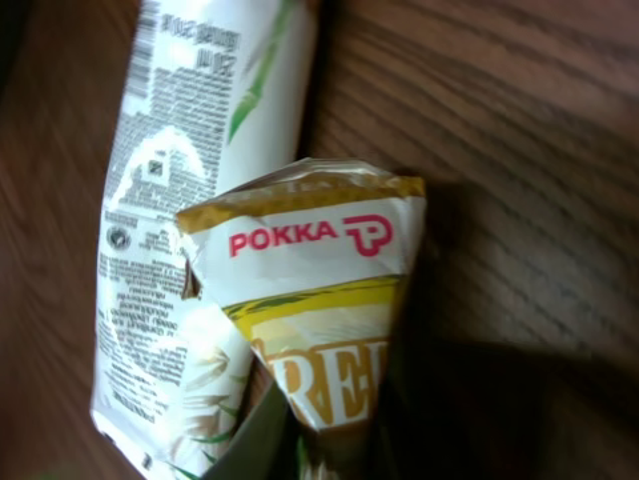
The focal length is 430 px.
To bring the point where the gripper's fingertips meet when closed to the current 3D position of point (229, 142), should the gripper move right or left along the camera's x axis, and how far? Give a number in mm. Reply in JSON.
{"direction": "left", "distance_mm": 28}

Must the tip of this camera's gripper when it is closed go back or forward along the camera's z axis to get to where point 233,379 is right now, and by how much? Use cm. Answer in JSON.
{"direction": "forward", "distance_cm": 5.4}

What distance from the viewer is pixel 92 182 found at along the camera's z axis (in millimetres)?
233

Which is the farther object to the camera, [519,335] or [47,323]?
[47,323]

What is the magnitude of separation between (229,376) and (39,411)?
0.197 m

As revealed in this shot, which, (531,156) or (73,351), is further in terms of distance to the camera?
(73,351)

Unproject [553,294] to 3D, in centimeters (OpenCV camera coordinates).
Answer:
(5.7, 1.3, 10.3)

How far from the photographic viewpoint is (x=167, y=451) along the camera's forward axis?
158mm

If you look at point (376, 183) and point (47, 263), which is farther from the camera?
point (47, 263)

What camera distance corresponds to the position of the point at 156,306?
0.487 ft

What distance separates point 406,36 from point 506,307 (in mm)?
83

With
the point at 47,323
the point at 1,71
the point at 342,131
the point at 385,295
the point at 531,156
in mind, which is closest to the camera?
the point at 385,295

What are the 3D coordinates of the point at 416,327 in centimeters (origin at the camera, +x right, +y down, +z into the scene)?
(2.8, 2.5, 12.4)

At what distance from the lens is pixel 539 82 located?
105mm

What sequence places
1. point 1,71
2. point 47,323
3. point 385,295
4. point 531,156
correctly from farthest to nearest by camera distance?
point 1,71 > point 47,323 > point 531,156 > point 385,295

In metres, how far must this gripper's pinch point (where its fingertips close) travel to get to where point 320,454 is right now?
0.022

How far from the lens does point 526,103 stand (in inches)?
4.22

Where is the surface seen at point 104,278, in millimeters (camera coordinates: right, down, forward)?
(-74, 13, 150)

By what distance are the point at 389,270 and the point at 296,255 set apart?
1.8cm

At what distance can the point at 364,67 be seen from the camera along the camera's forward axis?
5.31 inches

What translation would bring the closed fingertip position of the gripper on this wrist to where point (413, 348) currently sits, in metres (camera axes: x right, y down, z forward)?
(0.025, -0.003, 0.030)

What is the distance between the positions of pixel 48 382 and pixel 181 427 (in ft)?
0.523

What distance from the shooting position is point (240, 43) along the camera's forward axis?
0.116m

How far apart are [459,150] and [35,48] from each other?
0.286 m

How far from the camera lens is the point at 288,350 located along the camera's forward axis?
77 mm

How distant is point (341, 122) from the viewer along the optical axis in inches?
5.50

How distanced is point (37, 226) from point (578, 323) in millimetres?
294
